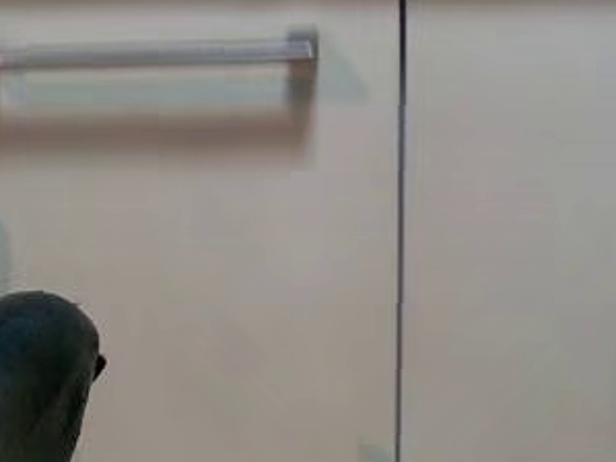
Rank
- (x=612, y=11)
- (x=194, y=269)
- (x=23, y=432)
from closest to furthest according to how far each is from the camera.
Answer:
(x=23, y=432) → (x=612, y=11) → (x=194, y=269)

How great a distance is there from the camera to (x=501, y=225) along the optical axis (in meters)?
0.468

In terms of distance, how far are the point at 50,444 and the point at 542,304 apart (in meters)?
0.434

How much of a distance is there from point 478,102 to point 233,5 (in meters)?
0.134

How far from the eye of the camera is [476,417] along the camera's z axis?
544 millimetres

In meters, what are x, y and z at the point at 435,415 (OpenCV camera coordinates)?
(0.083, 0.122, 0.547)

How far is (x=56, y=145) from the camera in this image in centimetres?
47.3

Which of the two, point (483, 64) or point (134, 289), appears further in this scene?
point (134, 289)

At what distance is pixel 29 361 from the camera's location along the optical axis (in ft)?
0.274

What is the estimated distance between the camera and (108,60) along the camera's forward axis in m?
0.438

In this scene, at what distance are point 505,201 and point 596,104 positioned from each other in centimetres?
6.9

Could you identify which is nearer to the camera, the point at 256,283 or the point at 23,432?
the point at 23,432

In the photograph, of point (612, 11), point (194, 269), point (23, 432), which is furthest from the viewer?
point (194, 269)

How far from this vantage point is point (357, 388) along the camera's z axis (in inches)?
21.39

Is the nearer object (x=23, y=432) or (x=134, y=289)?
(x=23, y=432)

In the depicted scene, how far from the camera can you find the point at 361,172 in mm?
462

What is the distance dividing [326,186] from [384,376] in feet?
0.462

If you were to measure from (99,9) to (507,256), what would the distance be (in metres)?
0.259

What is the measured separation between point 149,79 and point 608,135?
0.790ft

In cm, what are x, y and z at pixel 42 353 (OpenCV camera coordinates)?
(-2.8, 1.3, 8.8)

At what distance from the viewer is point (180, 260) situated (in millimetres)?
505

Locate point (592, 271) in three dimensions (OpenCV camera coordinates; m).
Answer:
(0.160, 0.023, 0.475)

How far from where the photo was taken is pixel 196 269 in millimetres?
506
